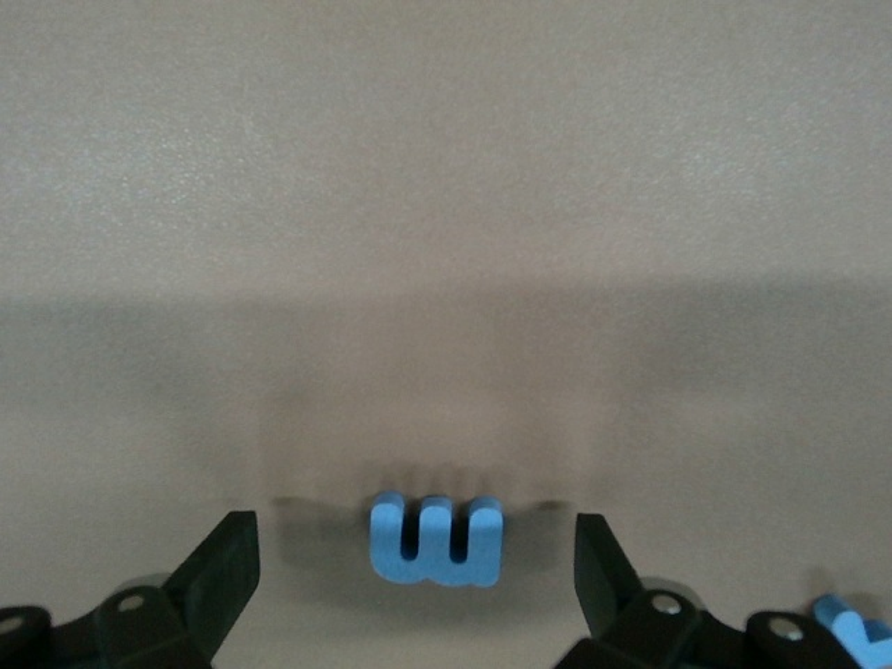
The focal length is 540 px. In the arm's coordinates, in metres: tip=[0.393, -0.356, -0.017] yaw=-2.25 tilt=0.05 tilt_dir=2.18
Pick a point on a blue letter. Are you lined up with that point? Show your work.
Blue letter: at (435, 541)
Where the gripper would land: (416, 544)
Error right in the image ≈ 0.007 m
Error up in the image ≈ 0.011 m
Image right, in the arm's axes = (cos(yaw), sin(yaw)) = (cos(-2.25), sin(-2.25)) = (-0.628, -0.778)
Image up, in the arm's axes = (-sin(yaw), cos(yaw)) = (0.778, -0.628)
Move = error right × image right + error up × image up = 0.007 × (-0.628, -0.778) + 0.011 × (0.778, -0.628) = (0.004, -0.012) m
Target = tip + move = (0.393, -0.356) + (0.004, -0.012) = (0.397, -0.368) m
Length of the move = √(0.004² + (-0.012)²) = 0.013 m
Lined up (within 0.02 m)? 0.013 < 0.02, so yes
